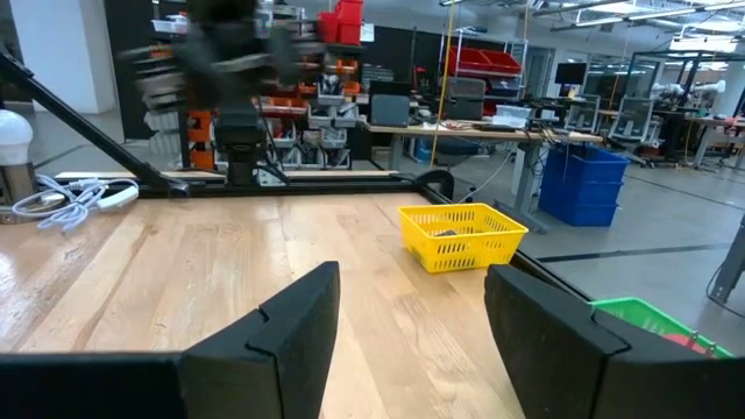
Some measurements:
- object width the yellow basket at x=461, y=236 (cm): 16.4
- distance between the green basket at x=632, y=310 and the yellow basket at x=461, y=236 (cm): 19.0
